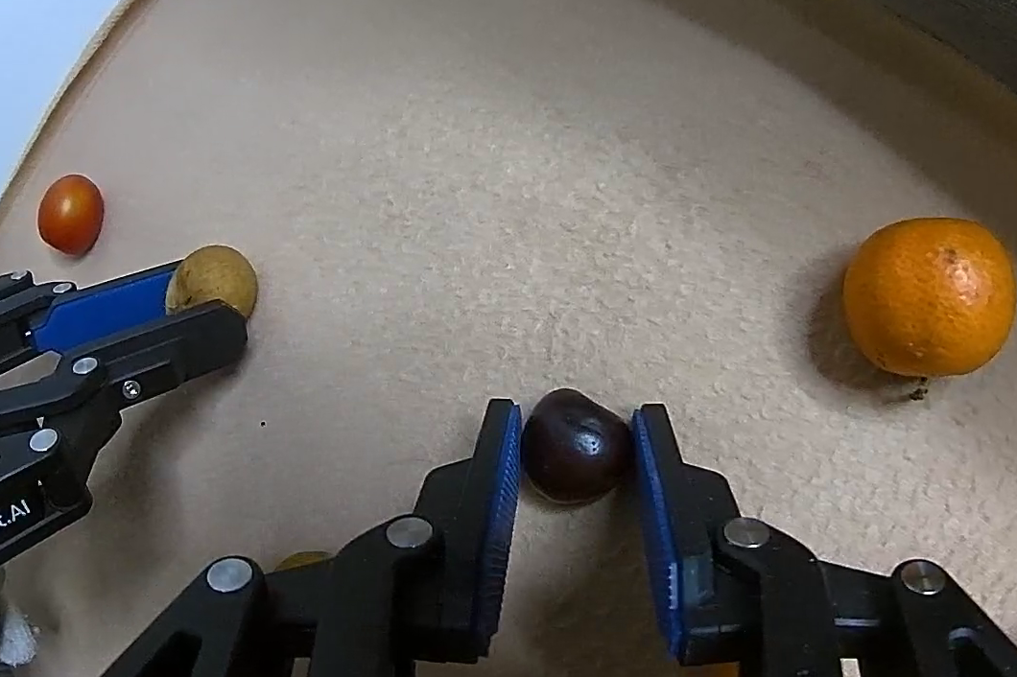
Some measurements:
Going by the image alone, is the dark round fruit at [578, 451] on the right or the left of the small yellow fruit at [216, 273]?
Right.

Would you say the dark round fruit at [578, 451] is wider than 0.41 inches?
Yes.

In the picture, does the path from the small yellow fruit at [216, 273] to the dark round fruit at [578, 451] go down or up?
Down.

